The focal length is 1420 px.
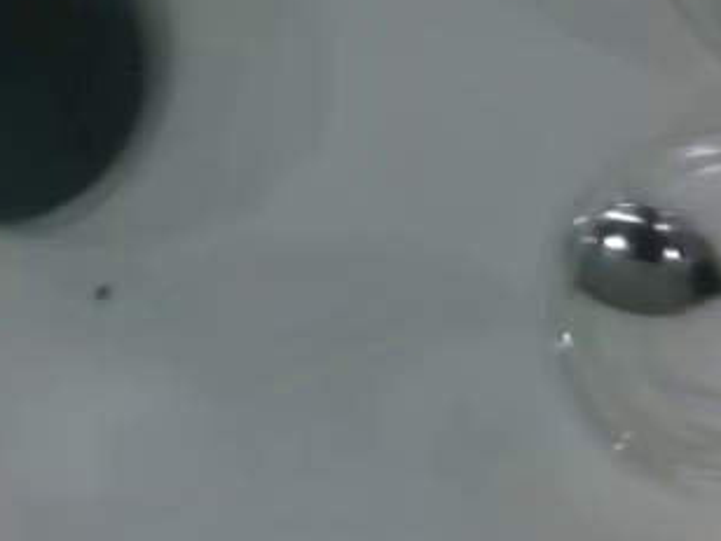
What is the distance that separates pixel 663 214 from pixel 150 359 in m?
0.147

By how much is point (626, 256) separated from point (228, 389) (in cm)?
11.4

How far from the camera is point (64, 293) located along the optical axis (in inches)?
16.43

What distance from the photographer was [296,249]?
0.394m

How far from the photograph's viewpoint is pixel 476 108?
0.384 m

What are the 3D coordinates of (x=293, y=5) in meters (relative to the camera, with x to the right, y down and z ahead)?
(-0.019, -0.076, 0.410)

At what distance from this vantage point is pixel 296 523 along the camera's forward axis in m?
0.377

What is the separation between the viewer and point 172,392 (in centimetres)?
39.8

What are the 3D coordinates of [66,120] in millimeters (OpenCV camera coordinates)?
(-80, -41, 384)

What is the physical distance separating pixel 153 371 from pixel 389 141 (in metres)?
0.093

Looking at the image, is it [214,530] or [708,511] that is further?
[214,530]

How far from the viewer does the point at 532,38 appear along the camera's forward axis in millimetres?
382

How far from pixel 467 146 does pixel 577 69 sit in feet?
0.113

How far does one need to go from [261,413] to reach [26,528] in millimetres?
80

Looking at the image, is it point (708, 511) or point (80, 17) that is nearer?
point (708, 511)

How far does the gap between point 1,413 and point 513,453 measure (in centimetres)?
15.5

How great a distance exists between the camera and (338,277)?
0.387 m

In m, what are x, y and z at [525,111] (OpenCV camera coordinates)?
(0.043, -0.042, 0.379)

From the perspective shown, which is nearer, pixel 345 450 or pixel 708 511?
pixel 708 511

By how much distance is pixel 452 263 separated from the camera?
377mm

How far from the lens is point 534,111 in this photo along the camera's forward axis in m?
0.378
